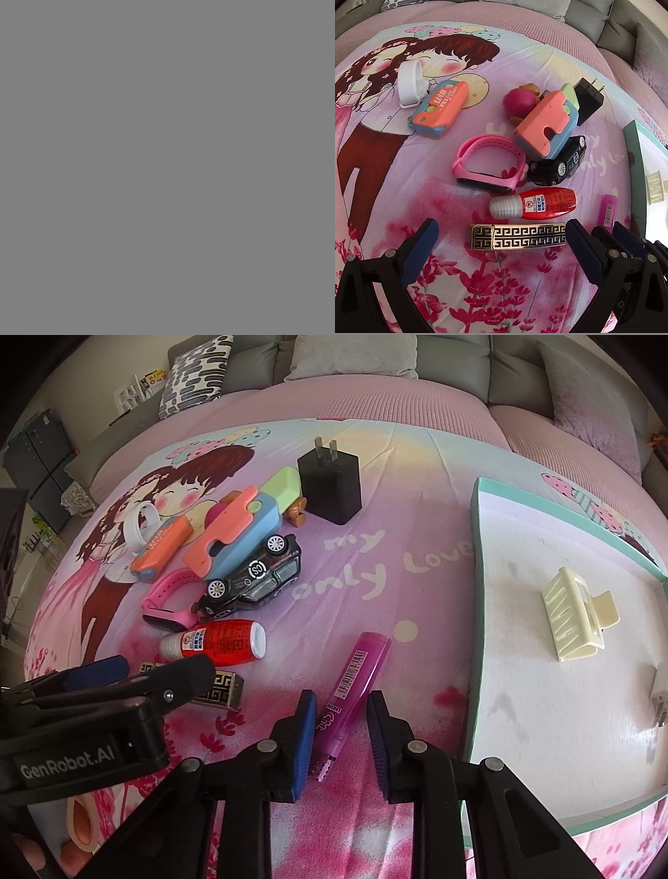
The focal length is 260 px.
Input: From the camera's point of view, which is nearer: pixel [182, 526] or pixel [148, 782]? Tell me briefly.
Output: Comparing pixel [182, 526] and pixel [148, 782], the smaller distance from the camera belongs to pixel [148, 782].
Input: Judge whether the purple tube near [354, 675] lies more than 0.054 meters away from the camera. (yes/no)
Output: yes
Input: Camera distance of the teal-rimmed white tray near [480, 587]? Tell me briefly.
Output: The depth of the teal-rimmed white tray near [480, 587] is 0.119 meters.
